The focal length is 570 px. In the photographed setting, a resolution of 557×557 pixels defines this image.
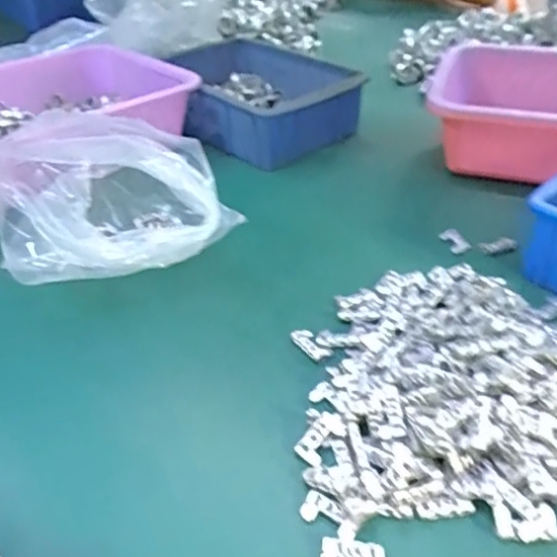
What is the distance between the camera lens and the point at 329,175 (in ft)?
2.060

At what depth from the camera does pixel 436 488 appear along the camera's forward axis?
30.7 cm

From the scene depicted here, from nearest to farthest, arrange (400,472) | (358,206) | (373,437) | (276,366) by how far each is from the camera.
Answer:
(400,472) → (373,437) → (276,366) → (358,206)

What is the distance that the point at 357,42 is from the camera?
42.80 inches

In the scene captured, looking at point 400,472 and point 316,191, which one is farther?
point 316,191

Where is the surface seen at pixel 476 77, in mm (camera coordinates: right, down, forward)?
(245, -249, 702)

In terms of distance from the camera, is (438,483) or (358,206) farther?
(358,206)

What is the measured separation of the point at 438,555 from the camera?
0.288 meters

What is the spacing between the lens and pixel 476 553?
0.288 m

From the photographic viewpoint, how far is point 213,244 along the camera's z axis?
0.503 m

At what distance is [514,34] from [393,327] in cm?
66.1

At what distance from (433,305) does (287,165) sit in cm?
28.0

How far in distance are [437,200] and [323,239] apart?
16.3 cm

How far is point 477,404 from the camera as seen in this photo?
31.9 cm

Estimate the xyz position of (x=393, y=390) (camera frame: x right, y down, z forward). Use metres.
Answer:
(0.069, 0.067, 0.341)

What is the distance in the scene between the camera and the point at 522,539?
0.286 m

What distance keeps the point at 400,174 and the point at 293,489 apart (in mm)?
413

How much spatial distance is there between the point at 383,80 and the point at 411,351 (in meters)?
0.586

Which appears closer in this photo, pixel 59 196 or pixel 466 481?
pixel 466 481

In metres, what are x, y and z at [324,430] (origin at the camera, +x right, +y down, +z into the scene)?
(0.027, 0.090, 0.338)

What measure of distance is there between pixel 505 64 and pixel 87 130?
0.523 meters

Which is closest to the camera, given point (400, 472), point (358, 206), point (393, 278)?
point (400, 472)

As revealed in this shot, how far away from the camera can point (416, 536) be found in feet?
0.964
